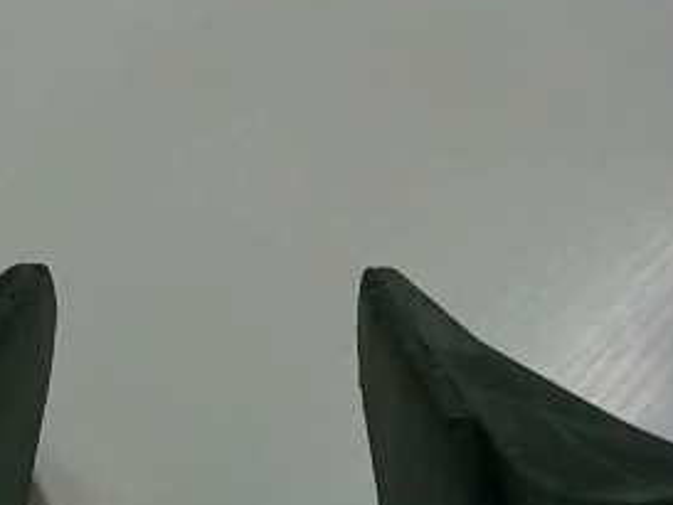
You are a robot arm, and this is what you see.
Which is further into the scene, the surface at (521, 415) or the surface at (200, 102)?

surface at (200, 102)

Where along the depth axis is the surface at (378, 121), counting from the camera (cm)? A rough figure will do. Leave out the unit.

40

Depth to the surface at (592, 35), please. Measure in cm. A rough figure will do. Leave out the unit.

41

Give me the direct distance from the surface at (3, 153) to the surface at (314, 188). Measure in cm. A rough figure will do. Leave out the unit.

13

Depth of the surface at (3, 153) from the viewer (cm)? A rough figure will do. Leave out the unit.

40

